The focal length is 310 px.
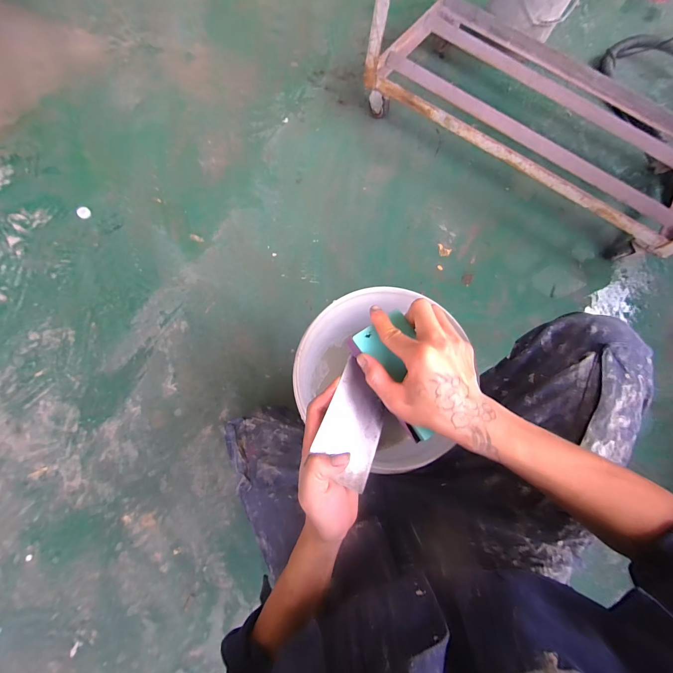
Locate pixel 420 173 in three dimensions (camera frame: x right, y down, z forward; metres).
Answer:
(0.272, -0.528, 1.007)

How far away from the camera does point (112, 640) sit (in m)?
0.641

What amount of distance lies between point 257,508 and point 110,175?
1.044 m

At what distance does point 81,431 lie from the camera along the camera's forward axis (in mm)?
746

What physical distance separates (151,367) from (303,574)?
2.219 ft

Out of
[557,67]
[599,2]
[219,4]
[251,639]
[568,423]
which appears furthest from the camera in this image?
[599,2]

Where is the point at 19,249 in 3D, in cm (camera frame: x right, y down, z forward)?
(-87.1, -23.9, 85.5)

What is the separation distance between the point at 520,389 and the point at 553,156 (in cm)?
87.6

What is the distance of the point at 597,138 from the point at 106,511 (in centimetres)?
179.5

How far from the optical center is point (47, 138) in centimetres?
95.5

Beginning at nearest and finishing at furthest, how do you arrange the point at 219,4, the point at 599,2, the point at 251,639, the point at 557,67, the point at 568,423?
the point at 251,639
the point at 568,423
the point at 557,67
the point at 219,4
the point at 599,2

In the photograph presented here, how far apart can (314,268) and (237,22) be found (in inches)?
38.84

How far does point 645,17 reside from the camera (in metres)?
1.233

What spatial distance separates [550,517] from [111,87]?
1.564m

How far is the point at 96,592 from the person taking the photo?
2.172ft

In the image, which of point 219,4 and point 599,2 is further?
point 599,2

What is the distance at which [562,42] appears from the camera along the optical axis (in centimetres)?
115.8

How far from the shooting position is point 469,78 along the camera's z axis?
1.132 meters

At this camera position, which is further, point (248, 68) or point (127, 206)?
point (248, 68)

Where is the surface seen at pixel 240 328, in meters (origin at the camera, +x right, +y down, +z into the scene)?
(-0.255, -0.020, 0.823)

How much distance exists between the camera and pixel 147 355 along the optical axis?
79.8cm

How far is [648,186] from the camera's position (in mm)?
1008

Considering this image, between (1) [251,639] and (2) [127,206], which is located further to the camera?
(2) [127,206]
